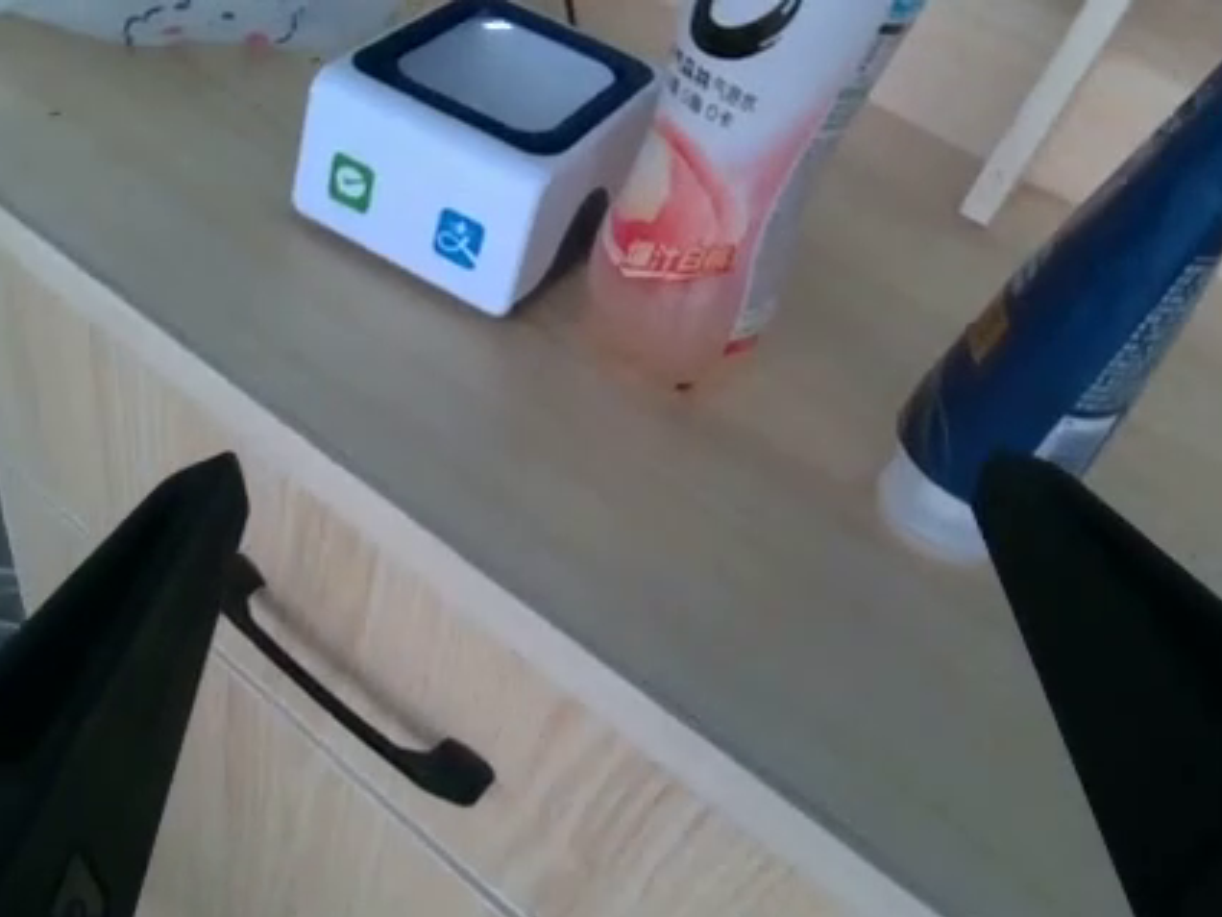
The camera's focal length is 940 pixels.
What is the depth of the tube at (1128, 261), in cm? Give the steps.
Real size ≈ 3.6 cm
Edges: (1076, 215), (1188, 313)
Size in pixels = √((1188 − 1076)² + (313 − 215)²) = 149 px
Depth = focal length × real size / size in pixels = 940 × 3.6 / 149 = 22.7 cm
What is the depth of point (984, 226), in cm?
49.5
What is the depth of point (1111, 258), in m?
0.227
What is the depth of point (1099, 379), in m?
0.243
